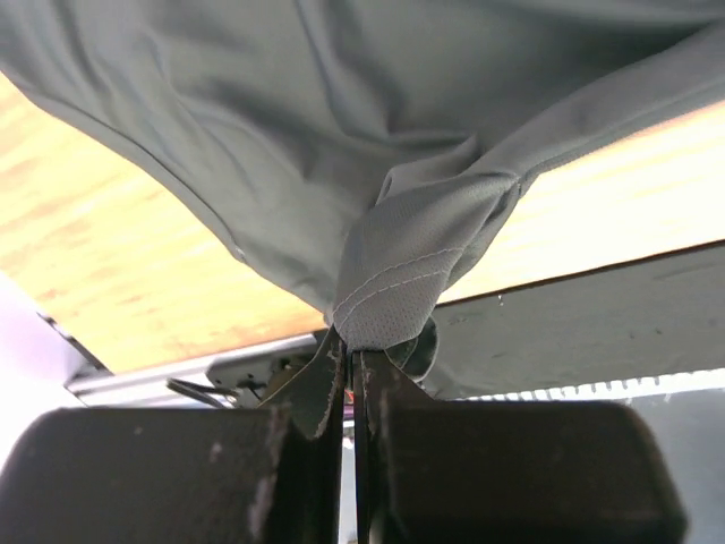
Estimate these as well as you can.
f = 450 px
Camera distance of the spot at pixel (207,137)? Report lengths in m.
The spot at pixel (207,137) is at a depth of 0.278 m.
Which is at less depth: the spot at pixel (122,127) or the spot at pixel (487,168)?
In the comparison between the spot at pixel (122,127) and the spot at pixel (487,168), the closer to the camera is the spot at pixel (487,168).
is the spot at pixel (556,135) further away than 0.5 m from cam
No.
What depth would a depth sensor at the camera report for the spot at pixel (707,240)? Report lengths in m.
The image puts the spot at pixel (707,240) at a depth of 0.257 m.
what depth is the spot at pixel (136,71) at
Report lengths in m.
The depth at the spot at pixel (136,71) is 0.260 m.
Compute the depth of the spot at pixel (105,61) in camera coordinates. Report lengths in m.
The spot at pixel (105,61) lies at roughly 0.260 m from the camera.
